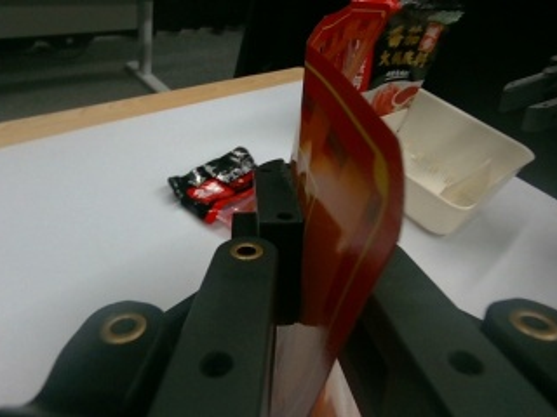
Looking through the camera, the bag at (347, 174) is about 7 cm away.
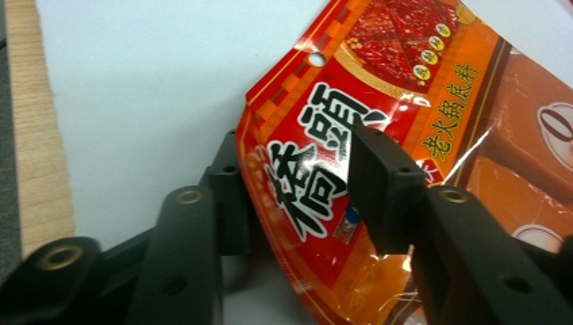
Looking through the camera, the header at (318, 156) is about 11 cm away.
